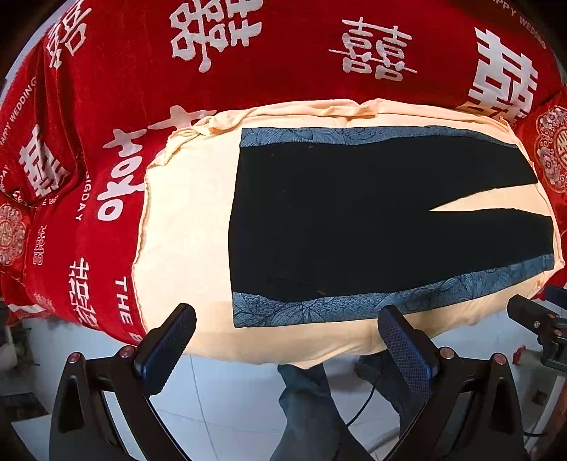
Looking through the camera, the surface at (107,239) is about 396 mm away.
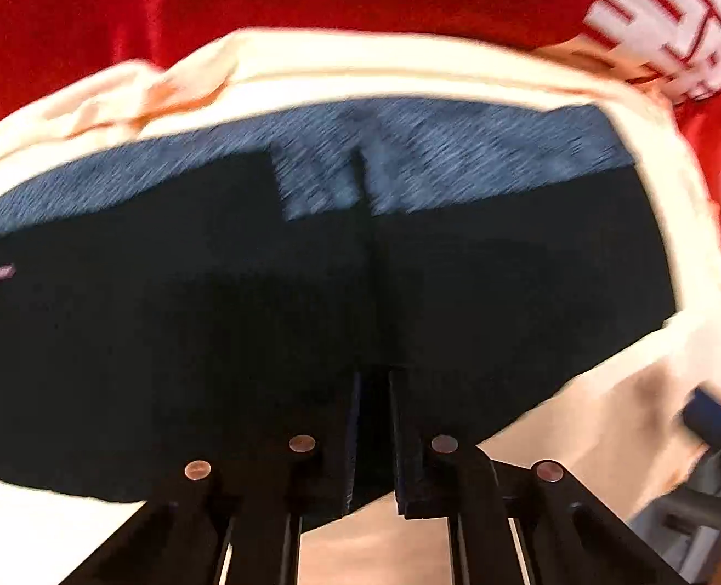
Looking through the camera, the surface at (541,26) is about 172 mm away.
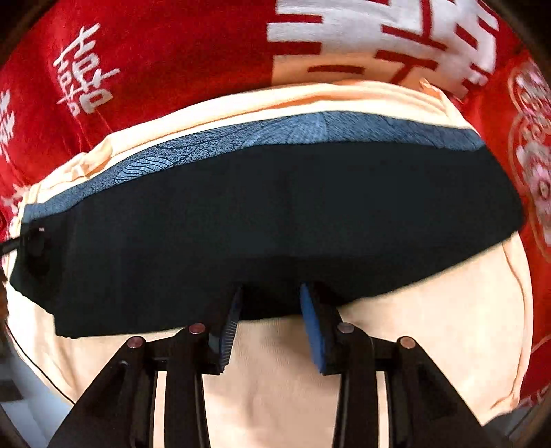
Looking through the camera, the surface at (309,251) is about 137 mm away.
